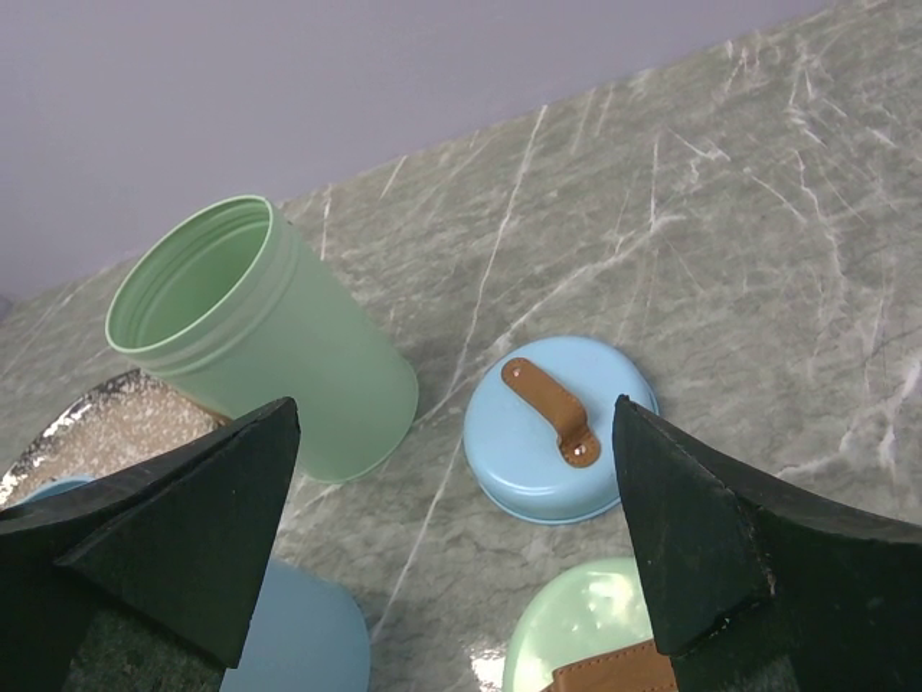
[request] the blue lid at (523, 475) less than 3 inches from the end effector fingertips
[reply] no
